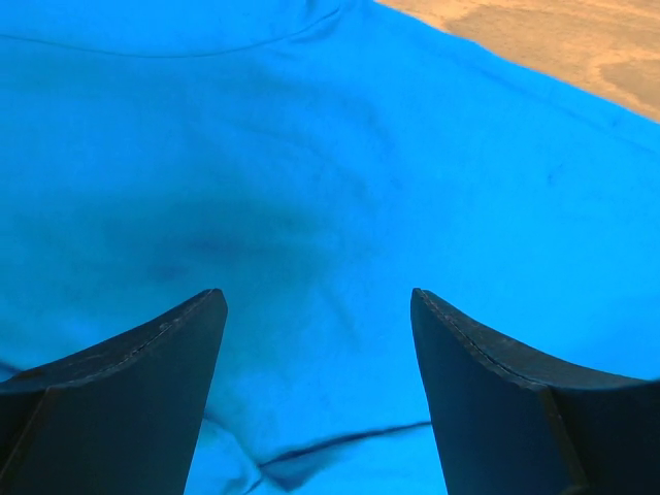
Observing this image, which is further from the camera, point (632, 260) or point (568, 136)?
point (632, 260)

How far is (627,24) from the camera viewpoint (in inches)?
8.71

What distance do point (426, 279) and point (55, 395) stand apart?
0.184 m

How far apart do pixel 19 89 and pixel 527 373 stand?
6.47 inches

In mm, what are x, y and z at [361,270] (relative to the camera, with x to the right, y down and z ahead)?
(14, 9, 201)

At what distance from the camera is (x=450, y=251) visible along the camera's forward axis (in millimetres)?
219

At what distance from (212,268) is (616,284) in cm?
28.3

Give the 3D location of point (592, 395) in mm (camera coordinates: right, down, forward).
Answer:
(31, 17, 48)

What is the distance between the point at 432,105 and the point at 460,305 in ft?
0.373

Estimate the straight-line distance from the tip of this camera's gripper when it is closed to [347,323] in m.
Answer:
0.062

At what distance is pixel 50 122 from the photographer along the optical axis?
13.4 centimetres

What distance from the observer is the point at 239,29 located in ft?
0.484

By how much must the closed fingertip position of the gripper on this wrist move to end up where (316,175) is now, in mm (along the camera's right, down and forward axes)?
(-1, -50, 27)

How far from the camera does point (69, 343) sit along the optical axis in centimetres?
15.7

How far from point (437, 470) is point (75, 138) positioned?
0.281m

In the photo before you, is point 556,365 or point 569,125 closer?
point 556,365

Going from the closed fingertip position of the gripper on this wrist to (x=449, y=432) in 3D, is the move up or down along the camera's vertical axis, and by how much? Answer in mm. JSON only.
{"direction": "down", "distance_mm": 31}

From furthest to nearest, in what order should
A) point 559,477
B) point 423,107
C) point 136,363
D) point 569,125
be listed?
1. point 569,125
2. point 423,107
3. point 136,363
4. point 559,477

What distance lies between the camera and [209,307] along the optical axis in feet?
0.441

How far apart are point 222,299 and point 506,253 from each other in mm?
168

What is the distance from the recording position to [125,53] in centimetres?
13.6

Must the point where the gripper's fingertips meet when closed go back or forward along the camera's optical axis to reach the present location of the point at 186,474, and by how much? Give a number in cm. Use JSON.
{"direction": "back", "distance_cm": 3.6}

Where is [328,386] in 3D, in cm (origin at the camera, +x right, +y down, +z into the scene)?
(-0.2, 7.1, 21.4)

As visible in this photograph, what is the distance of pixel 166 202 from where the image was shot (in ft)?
0.512

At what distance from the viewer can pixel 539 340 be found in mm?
275

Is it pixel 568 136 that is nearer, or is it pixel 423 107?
pixel 423 107

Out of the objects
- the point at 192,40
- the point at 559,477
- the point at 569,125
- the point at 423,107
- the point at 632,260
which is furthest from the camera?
the point at 632,260
